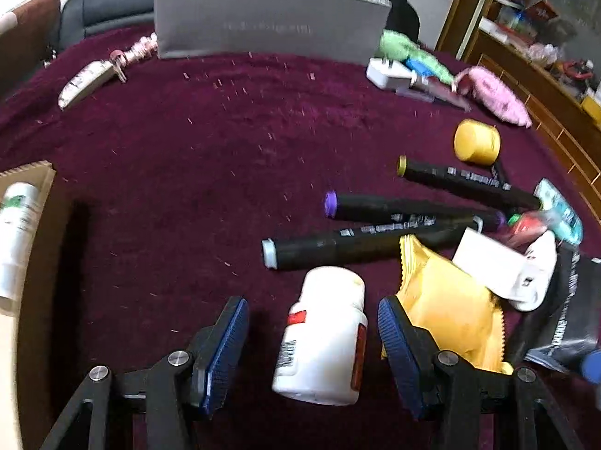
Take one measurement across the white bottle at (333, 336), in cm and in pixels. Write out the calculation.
Physical size ≈ 3.2 cm
Edge pixels: (285, 328), (365, 342)
Size in pixels = √((365 − 285)² + (342 − 328)²) = 81 px
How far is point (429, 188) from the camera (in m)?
0.21
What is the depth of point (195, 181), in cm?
17.3
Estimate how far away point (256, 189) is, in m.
0.18
